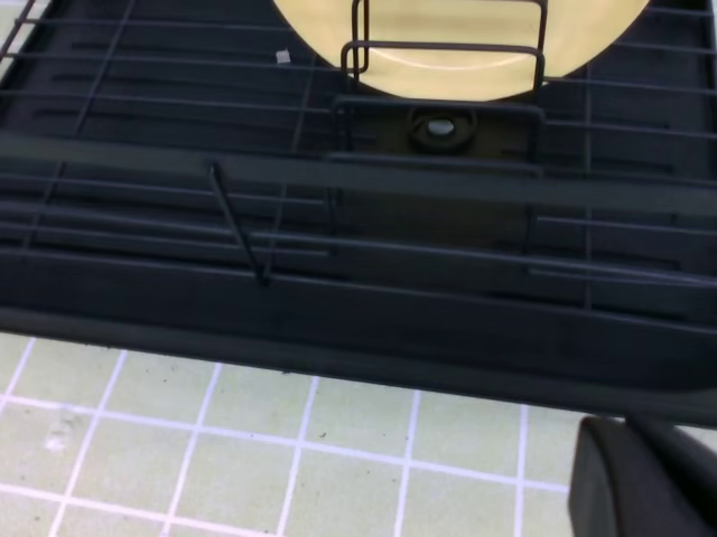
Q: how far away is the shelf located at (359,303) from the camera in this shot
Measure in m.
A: Depth: 0.348 m.
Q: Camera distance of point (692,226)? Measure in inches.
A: Point (692,226) sits about 14.1 in away.
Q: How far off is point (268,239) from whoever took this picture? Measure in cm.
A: 36.9 cm from the camera.
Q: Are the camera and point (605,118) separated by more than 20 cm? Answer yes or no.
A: Yes.
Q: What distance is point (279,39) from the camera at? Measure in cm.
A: I'd say 44.2 cm.
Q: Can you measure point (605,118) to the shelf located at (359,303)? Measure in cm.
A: Somewhere around 18.4 cm.
